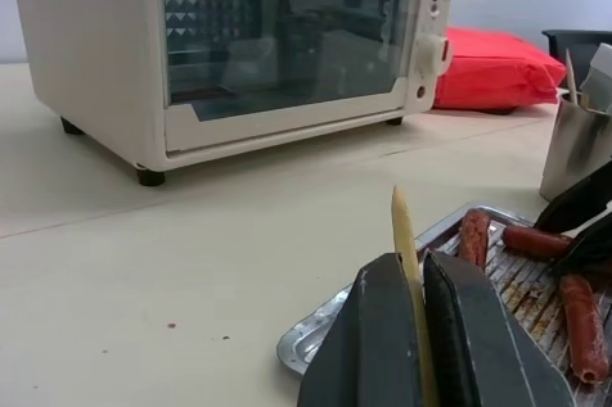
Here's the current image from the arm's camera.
Prompt: Judging by the image, how wide do you think the sausage at (585, 330) is?
Response: 17 millimeters.

Prompt: Which is nearer to the camera, would you say: the tray or the sausage at (585, 330)?
A) the sausage B) the tray
Response: A) the sausage

